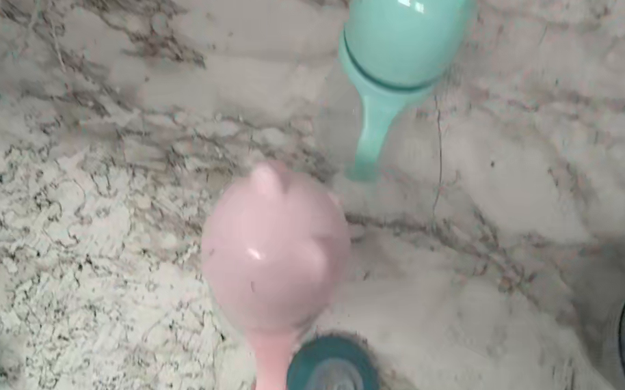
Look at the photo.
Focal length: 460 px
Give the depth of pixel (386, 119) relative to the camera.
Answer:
28.1 cm
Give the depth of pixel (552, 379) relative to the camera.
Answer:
36.2 cm
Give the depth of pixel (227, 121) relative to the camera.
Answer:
39.9 cm
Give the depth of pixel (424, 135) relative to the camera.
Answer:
42.1 cm
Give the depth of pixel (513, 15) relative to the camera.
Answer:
48.6 cm
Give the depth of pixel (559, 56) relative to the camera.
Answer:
47.6 cm
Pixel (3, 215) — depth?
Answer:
34.7 cm
